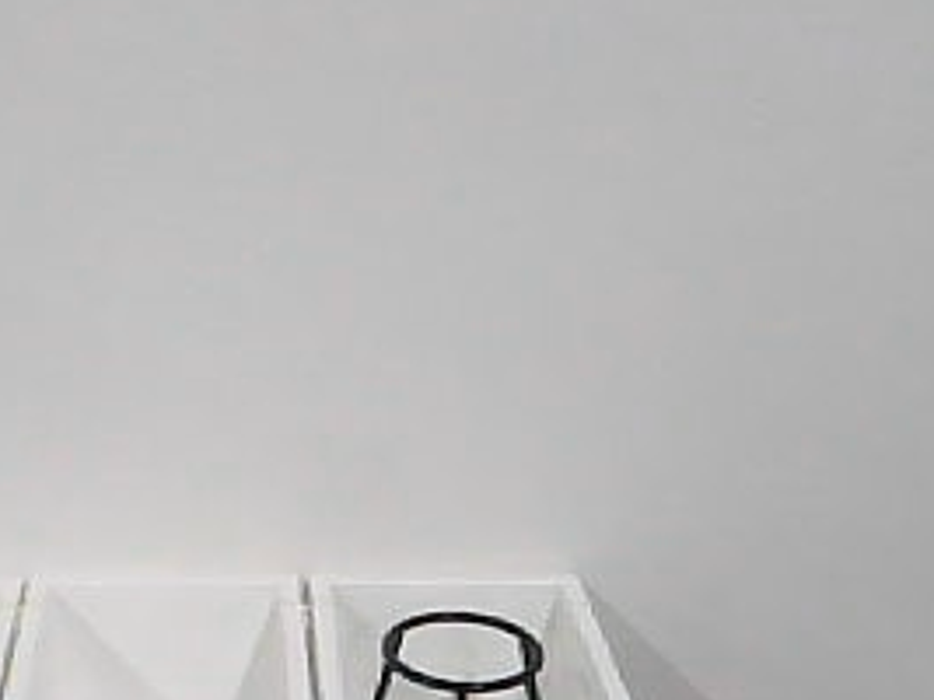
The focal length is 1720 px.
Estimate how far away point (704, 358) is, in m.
0.928
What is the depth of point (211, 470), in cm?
95.8
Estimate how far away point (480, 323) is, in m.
0.920
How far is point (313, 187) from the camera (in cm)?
89.3
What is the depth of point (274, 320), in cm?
92.1
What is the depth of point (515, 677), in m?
0.980
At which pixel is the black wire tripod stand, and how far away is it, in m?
(397, 666), 0.980 m
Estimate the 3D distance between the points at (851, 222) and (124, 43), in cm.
39.2
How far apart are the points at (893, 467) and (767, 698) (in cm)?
15.2
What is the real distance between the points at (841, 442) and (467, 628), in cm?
23.0
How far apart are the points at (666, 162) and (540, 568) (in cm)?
23.0
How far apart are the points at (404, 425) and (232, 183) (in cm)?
16.1
